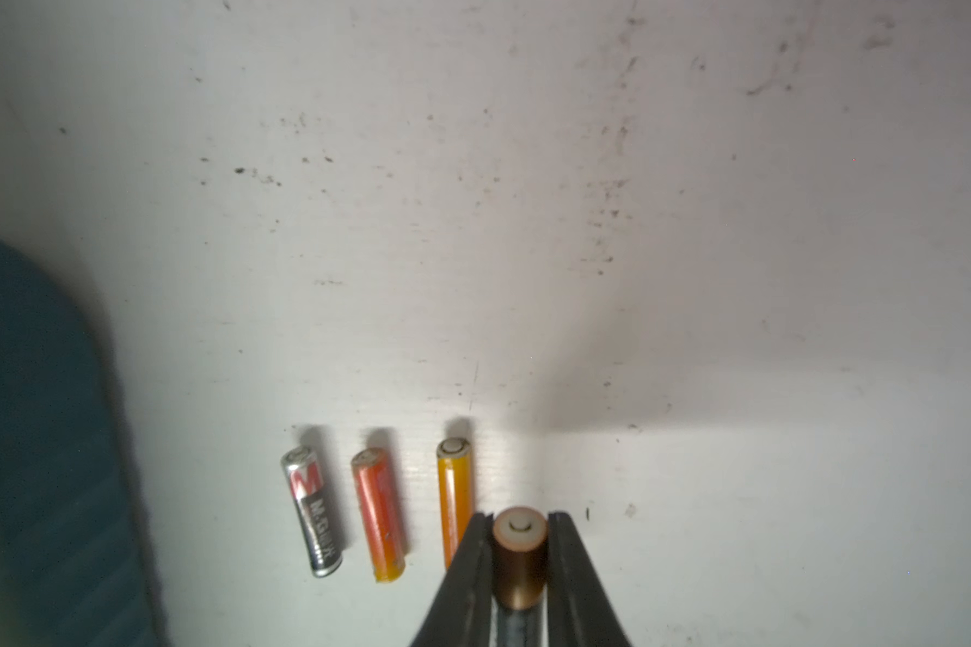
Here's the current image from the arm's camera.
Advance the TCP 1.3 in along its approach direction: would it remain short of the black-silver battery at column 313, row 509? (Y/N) N.
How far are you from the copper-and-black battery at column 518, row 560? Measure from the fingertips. 0.6 in.
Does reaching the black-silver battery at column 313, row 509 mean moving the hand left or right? Left.
